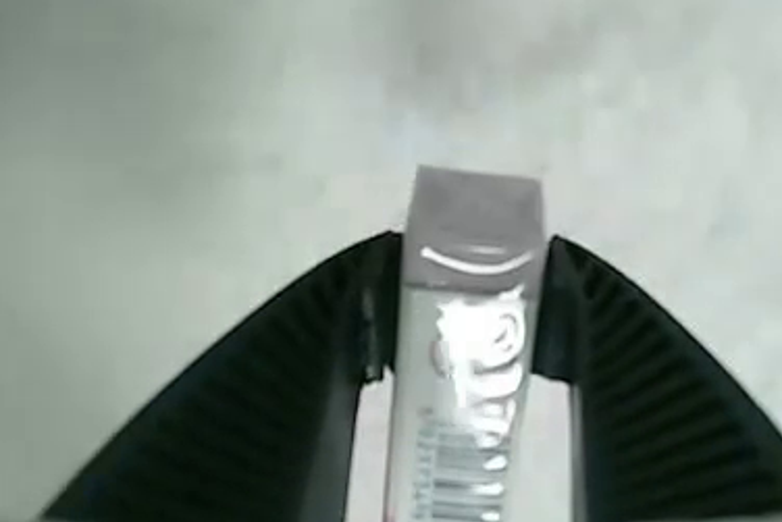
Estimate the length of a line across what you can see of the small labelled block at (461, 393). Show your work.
Physical size ≈ 1.8 cm
Opposite edges: (396, 386), (524, 400)
Size in pixels = √((524 - 396)² + (400 - 386)²) = 129 px
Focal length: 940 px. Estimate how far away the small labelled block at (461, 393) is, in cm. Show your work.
Distance = focal length × physical size / size in pixels = 940 × 1.8 / 129 = 13.1 cm
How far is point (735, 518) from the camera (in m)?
0.08
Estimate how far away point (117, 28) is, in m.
0.17
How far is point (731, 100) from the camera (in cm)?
17.9
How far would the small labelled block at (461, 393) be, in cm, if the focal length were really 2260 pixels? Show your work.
Distance = focal length × physical size / size in pixels = 2260 × 1.8 / 129 = 31.5 cm
